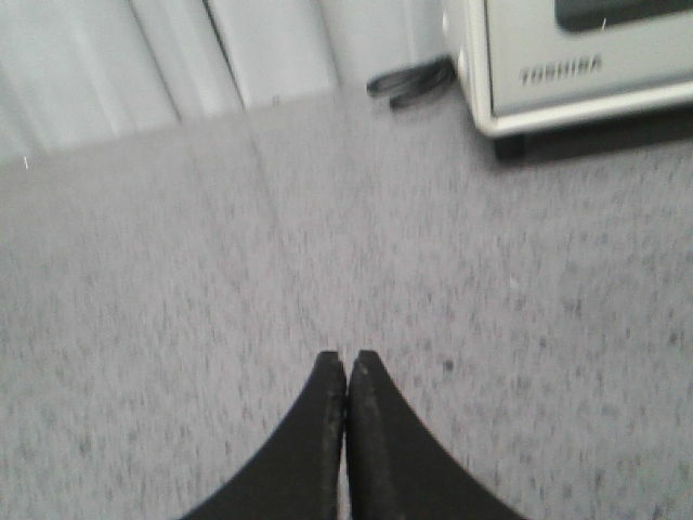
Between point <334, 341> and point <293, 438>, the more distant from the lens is point <334, 341>.
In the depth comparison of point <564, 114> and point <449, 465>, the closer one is point <449, 465>.
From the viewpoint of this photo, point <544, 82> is 11 inches away.
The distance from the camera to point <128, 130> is 24 inches.
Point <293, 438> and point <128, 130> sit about 24 inches from each other.
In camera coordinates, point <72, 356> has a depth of 11 inches.
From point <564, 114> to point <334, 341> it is 7 inches.
